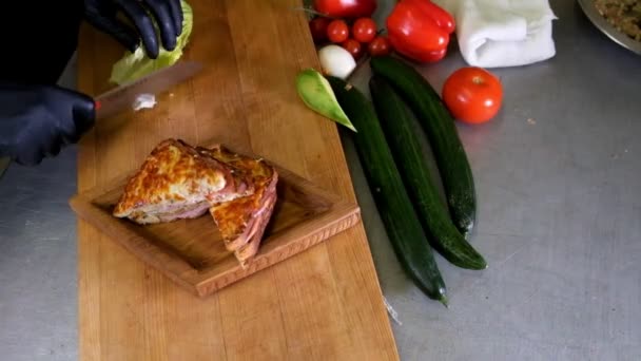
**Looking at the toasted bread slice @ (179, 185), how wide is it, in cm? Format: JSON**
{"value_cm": 8.8}

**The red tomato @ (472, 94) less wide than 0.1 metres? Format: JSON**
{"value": true}

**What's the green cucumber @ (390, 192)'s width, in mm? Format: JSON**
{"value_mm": 35}

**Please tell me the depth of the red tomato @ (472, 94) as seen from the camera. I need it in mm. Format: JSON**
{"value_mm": 1087}

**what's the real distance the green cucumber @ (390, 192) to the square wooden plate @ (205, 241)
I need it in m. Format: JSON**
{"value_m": 0.218}

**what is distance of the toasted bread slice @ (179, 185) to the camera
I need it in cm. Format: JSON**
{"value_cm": 98.5}

